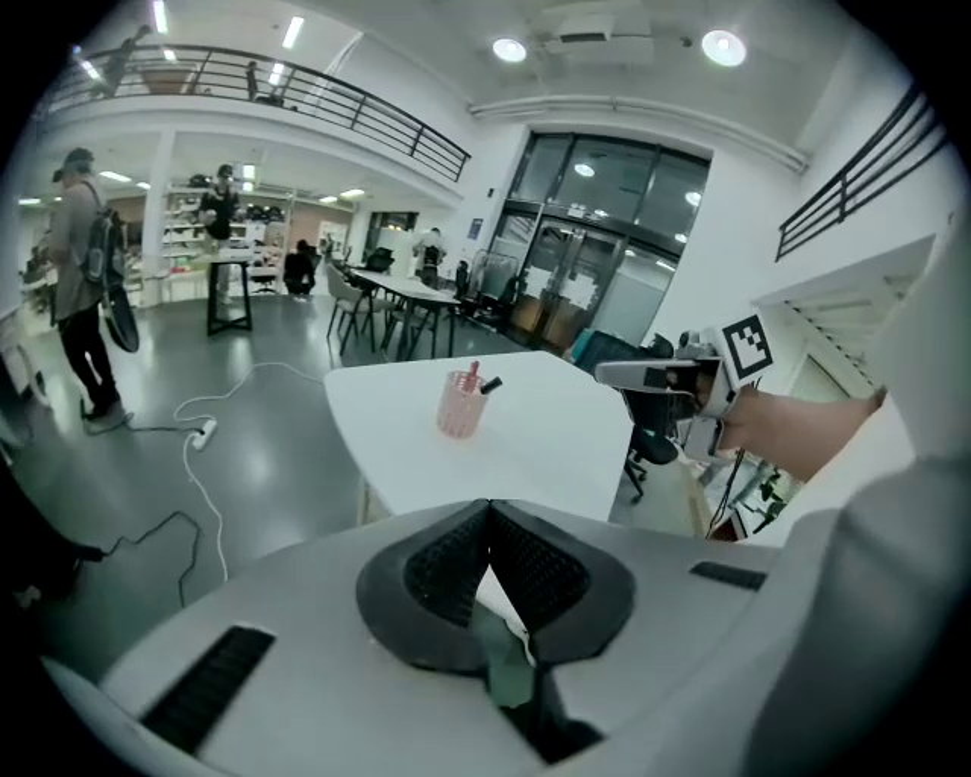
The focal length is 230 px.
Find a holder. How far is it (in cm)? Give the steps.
Pixel: (458, 407)
Opposite edges: (442, 400), (481, 410)
Size in pixels = sqrt((481 - 442)^2 + (410 - 400)^2) = 40 px
Real size ≈ 7.4 cm
Depth = focal length * real size / size in pixels = 230 * 7.4 / 40 = 42.5 cm
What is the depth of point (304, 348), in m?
1.847
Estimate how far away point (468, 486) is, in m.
0.329
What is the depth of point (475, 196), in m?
3.991
